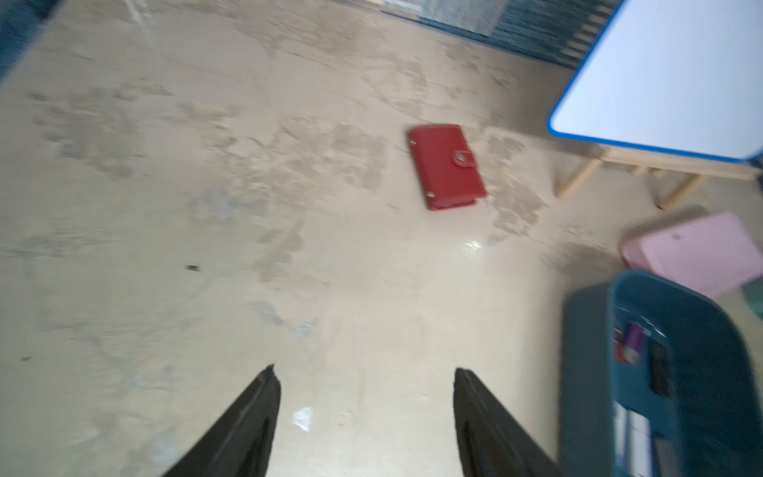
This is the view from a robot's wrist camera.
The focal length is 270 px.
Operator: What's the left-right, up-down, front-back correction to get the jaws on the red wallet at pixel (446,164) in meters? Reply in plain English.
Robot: The fingertips need to go 0.094 metres right, 0.007 metres up and 0.275 metres forward.
